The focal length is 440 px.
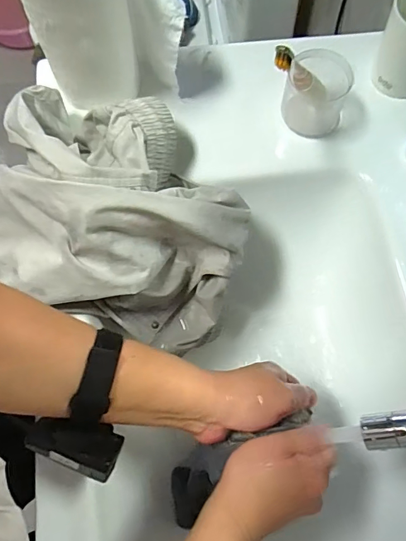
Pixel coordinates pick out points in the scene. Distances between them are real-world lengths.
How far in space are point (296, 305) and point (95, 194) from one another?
11.94 inches

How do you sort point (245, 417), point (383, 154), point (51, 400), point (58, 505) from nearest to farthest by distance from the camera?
point (51, 400), point (245, 417), point (58, 505), point (383, 154)

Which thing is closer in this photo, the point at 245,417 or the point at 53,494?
the point at 245,417

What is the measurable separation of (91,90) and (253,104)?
0.196 metres

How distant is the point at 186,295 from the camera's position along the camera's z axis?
1.614 feet

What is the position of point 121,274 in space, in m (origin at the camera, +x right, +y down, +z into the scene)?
(-0.077, 0.004, 0.424)

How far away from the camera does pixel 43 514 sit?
0.401 meters

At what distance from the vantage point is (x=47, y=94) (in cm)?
47.7

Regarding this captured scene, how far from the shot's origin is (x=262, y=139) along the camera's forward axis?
53.5 centimetres

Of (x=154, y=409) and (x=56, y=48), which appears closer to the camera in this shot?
(x=154, y=409)

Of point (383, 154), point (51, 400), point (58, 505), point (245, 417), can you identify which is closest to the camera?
point (51, 400)

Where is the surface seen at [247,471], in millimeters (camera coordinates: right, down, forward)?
(36, 158, 346)

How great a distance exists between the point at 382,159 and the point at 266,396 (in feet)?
1.117

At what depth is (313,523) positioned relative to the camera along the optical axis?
505 millimetres

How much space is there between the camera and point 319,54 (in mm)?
490

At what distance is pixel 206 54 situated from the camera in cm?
57.2

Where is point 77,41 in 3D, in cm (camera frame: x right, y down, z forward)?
(-12.6, -23.2, 44.3)

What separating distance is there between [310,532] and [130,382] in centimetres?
32.7

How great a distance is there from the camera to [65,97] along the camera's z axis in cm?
52.6

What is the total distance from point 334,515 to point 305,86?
48.6 cm

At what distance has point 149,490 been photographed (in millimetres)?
489

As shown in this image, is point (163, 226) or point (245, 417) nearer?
point (245, 417)

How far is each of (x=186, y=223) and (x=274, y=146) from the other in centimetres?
19.2
